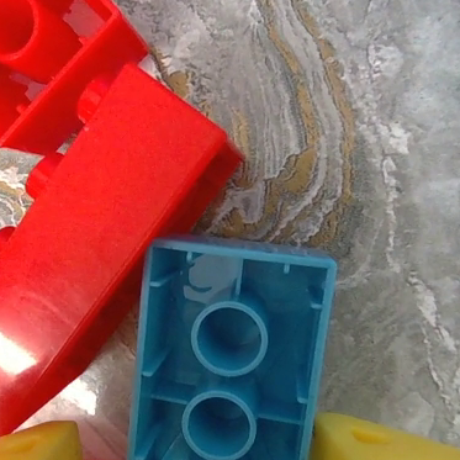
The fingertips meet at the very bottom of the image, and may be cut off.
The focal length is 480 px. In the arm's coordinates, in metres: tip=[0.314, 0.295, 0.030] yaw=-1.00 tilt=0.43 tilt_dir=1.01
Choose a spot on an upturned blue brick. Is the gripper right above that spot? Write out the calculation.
Upturned blue brick: pixel (231, 392)
Spot straight below the gripper: (193, 439)
Offset right in the picture ~ 0.009 m
Offset up in the picture ~ 0.013 m
Picture right, in the arm's axes = (cos(yaw), sin(yaw)) = (cos(-1.00), sin(-1.00)) = (0.540, -0.841)
Picture up, in the arm's axes = (-sin(yaw), cos(yaw)) = (0.841, 0.540)
Move = offset right * picture right + offset up * picture up = 0.009 * (0.540, -0.841) + 0.013 * (0.841, 0.540) = (0.016, -0.001) m
Goal = tip + move = (0.314, 0.295) + (0.016, -0.001) = (0.330, 0.294) m
Length of the move = sqrt(0.016**2 + (-0.001)**2) = 0.016 m
Lined up (within 0.02 m)? 0.016 < 0.02, so yes
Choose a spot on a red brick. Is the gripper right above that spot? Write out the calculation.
Red brick: pixel (88, 268)
Spot straight below the gripper: (193, 439)
Offset right in the picture ~ -0.012 m
Offset up in the picture ~ 0.035 m
Picture right, in the arm's axes = (cos(yaw), sin(yaw)) = (cos(-1.00), sin(-1.00)) = (0.540, -0.841)
Picture up, in the arm's axes = (-sin(yaw), cos(yaw)) = (0.841, 0.540)
Move = offset right * picture right + offset up * picture up = -0.012 * (0.540, -0.841) + 0.035 * (0.841, 0.540) = (0.023, 0.029) m
Goal = tip + move = (0.314, 0.295) + (0.023, 0.029) = (0.337, 0.324) m
Length of the move = sqrt(0.023**2 + 0.029**2) = 0.037 m
Lined up (within 0.02 m)? 0.037 >= 0.02, so no
